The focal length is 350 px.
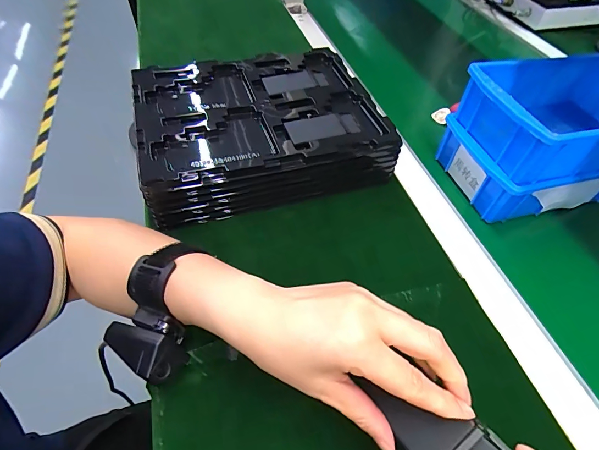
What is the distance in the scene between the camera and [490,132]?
1.202ft

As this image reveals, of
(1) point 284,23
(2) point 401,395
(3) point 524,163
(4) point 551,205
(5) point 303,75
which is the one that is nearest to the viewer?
(2) point 401,395

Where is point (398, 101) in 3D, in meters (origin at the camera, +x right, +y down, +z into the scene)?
(0.309, -0.384, 1.077)

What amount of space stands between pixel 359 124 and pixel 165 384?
32.2 cm

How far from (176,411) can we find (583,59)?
559 mm

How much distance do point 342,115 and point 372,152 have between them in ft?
0.19

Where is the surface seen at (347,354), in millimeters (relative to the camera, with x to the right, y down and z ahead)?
(26, 70, 186)

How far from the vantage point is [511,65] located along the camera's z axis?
38.5 centimetres

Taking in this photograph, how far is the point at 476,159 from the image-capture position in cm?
39.2

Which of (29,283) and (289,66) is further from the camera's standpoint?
(289,66)

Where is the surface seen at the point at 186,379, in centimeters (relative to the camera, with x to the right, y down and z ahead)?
(-9.0, 12.2, 27.3)

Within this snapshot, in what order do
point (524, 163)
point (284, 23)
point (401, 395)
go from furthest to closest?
1. point (284, 23)
2. point (524, 163)
3. point (401, 395)

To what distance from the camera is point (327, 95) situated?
1.352 ft

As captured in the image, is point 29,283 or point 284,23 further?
point 284,23

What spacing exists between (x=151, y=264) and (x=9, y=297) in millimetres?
97

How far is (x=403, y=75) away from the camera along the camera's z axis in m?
1.01

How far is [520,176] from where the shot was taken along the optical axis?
1.124 feet

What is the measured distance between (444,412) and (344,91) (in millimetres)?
365

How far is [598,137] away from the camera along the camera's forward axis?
12.36 inches

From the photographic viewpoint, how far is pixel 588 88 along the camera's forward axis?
1.399 feet

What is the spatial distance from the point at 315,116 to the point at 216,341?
0.26m

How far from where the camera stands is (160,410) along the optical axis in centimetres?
25.9

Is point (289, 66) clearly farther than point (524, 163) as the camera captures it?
Yes
